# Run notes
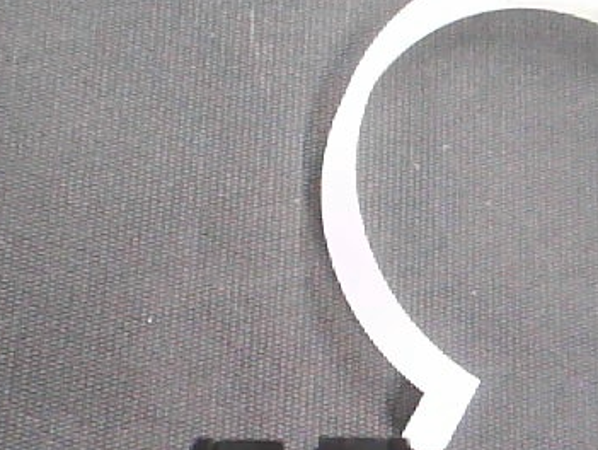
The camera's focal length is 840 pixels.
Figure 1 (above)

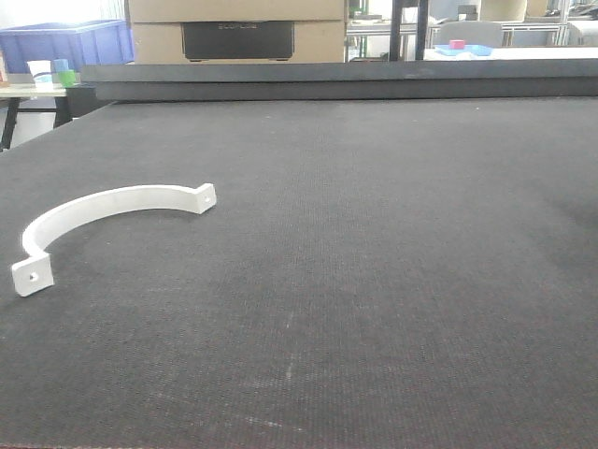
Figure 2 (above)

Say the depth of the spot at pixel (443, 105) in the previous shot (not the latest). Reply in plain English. Estimated at 296 millimetres.
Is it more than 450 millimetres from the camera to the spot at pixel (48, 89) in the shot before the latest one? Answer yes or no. no
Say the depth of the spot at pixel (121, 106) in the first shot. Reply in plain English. It's roughly 277 millimetres from the lens.
